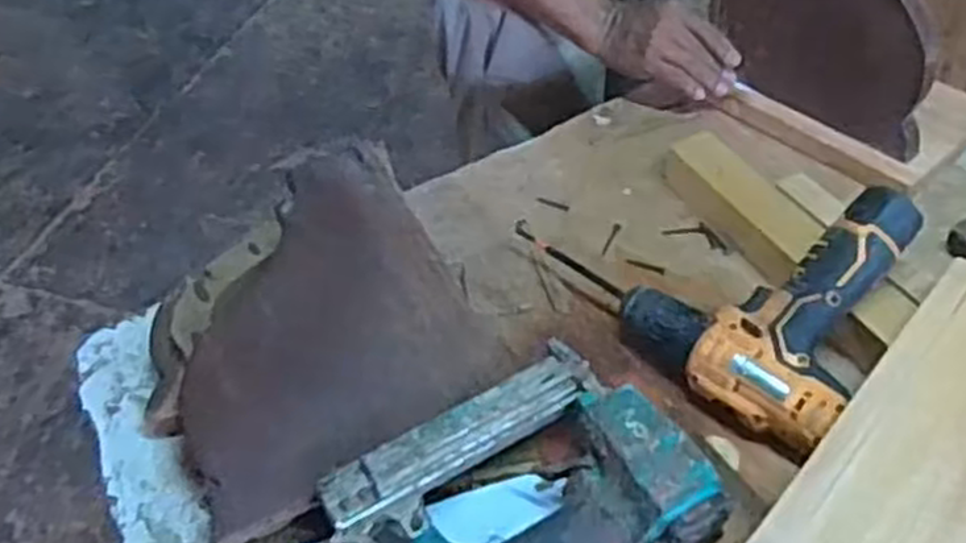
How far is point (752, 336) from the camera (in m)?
0.673
